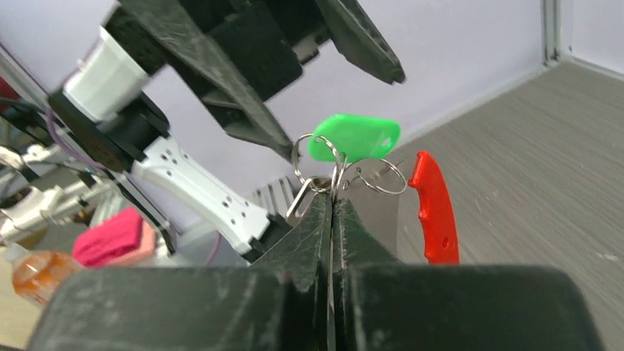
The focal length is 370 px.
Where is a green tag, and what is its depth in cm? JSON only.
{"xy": [364, 135], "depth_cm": 14.7}
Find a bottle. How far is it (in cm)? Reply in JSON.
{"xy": [44, 268], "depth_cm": 68.5}
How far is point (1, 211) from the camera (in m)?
1.161
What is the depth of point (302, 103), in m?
0.813
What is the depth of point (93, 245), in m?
0.894
